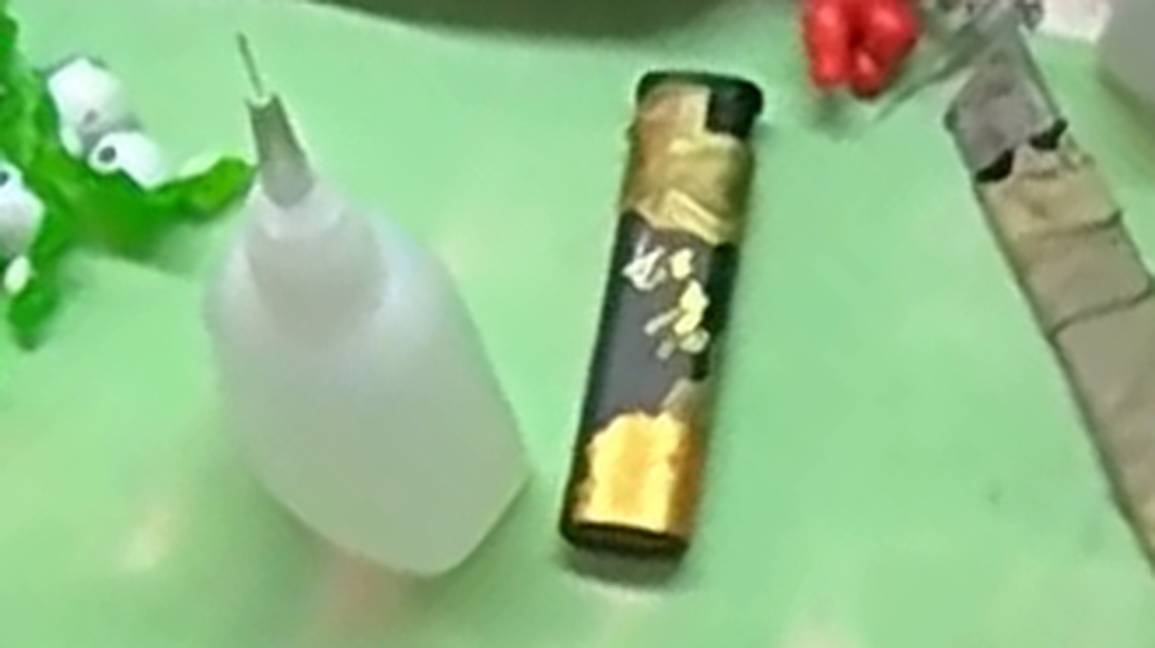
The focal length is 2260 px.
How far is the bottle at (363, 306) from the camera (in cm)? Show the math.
Edge pixels: (240, 40), (439, 576)
Physical span ≈ 7.5 cm
Span in the image = √((439 − 240)² + (576 − 40)²) = 572 px
Depth = focal length × physical span ÷ span in the image = 2260 × 7.5 ÷ 572 = 29.6 cm
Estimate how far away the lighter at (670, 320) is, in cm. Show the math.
Edge pixels: (708, 74), (620, 567)
Physical span ≈ 7.6 cm
Span in the image = √((708 − 620)² + (567 − 74)²) = 501 px
Depth = focal length × physical span ÷ span in the image = 2260 × 7.6 ÷ 501 = 34.3 cm
